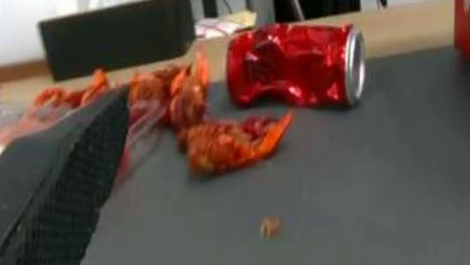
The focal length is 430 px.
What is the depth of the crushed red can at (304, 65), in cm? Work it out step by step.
True size ≈ 14.4 cm
Opposite edges: (227, 65), (364, 65)
Apparent size = 364 − 227 = 137 px
Depth = focal length × true size ÷ apparent size = 430 × 14.4 ÷ 137 = 45.2 cm
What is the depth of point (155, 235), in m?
0.298
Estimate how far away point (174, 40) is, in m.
0.721
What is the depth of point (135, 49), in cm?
72.1
